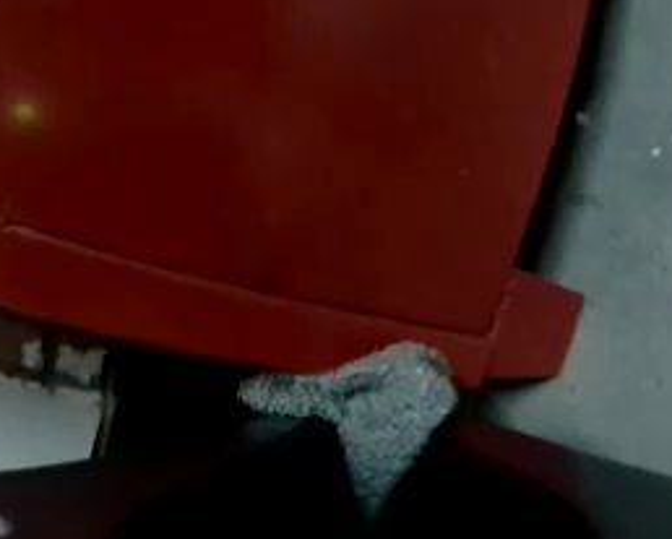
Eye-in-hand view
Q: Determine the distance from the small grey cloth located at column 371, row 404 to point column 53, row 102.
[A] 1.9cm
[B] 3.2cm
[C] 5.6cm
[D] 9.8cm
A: [D] 9.8cm
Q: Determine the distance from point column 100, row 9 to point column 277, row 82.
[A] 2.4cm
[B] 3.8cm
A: [B] 3.8cm
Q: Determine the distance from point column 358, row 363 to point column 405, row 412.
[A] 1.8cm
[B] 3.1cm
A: [A] 1.8cm
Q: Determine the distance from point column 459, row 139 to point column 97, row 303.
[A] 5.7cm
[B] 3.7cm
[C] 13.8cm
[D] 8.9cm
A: [D] 8.9cm
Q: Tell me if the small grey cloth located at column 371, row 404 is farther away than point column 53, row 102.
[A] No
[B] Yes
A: [B] Yes
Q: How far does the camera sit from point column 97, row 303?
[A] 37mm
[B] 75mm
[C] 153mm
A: [B] 75mm
